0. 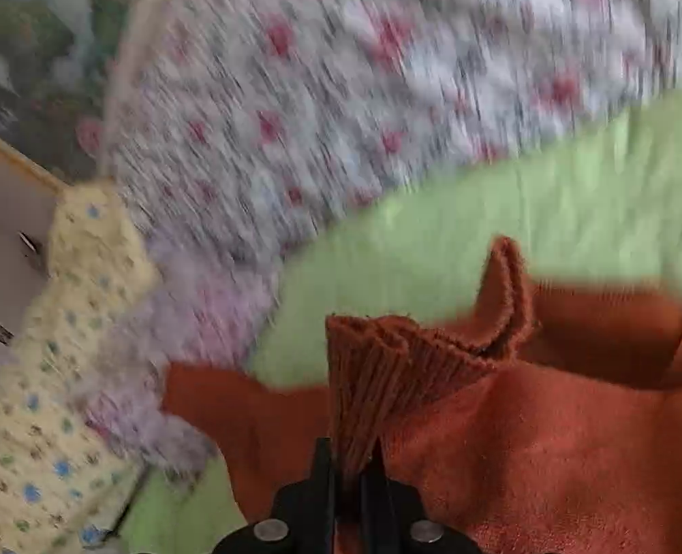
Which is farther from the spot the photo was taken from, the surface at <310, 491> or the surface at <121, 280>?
surface at <121, 280>
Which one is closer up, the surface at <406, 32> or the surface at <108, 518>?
surface at <406, 32>
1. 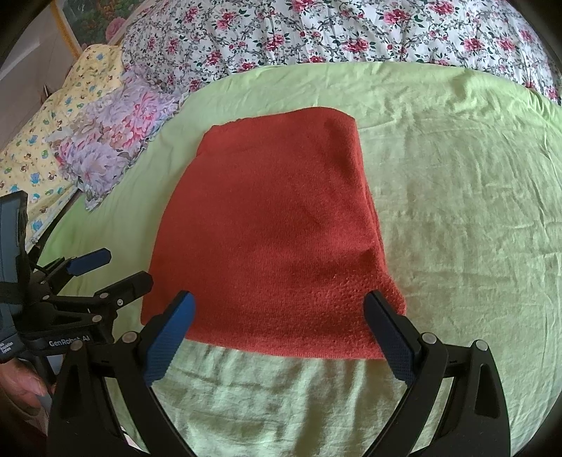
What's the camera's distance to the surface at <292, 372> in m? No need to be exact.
0.14
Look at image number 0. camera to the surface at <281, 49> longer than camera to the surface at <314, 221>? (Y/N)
N
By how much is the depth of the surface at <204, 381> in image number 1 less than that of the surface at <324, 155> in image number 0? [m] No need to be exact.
0.32
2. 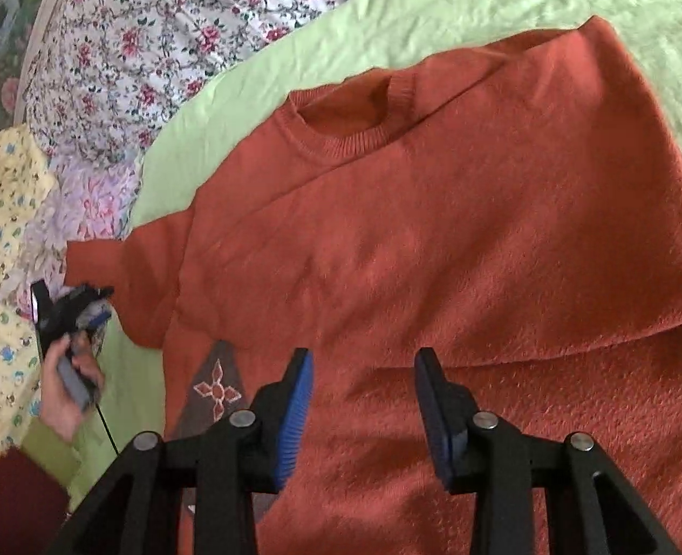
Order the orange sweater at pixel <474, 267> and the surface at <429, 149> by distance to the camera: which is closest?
orange sweater at pixel <474, 267>
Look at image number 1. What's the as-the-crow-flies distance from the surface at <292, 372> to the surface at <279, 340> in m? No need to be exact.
0.04
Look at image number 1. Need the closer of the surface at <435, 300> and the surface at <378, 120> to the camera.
surface at <435, 300>
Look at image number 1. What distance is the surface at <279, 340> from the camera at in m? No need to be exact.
0.14
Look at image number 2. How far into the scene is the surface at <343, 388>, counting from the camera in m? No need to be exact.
0.20
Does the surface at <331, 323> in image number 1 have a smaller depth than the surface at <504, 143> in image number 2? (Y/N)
Y
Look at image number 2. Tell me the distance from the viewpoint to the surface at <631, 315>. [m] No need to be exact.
0.10
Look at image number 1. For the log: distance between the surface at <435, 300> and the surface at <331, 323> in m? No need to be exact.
0.09
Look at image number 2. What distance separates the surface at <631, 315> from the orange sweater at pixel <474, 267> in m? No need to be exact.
0.09
